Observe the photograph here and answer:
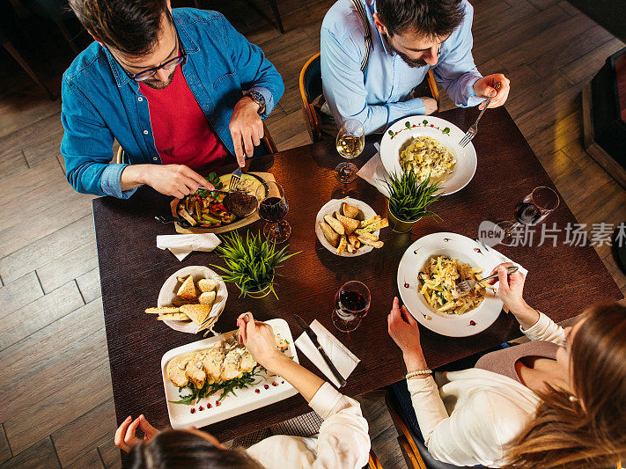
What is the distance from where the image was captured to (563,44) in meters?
3.51

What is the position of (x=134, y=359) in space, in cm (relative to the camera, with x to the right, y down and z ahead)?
(-63, 44, 135)

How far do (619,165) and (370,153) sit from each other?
8.25 feet

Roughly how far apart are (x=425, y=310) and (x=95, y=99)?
1.56 m

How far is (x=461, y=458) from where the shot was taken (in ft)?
4.09

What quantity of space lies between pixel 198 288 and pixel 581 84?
12.3 feet

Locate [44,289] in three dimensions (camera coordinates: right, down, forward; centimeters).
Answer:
(-186, 38, 266)

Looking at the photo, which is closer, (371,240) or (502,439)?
(502,439)

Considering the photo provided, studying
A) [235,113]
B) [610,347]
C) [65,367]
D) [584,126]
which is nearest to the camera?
[610,347]

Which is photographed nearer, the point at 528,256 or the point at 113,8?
the point at 113,8

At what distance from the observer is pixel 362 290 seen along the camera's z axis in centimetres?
133

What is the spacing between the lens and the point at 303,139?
316cm

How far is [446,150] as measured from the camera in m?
1.64

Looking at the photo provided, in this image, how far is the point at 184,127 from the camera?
1.82 metres

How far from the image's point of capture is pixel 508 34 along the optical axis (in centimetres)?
357

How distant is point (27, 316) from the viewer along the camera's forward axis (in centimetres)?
259

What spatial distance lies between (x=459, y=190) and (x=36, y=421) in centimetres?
275

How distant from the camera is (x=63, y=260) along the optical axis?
8.99 feet

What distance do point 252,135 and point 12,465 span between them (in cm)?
240

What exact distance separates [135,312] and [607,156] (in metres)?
3.53

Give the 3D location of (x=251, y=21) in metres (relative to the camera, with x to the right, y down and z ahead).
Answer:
(-0.59, -2.06, 3.66)

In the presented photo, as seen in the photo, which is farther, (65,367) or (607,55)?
(607,55)

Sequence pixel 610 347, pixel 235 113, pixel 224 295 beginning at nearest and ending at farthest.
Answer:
pixel 610 347
pixel 224 295
pixel 235 113
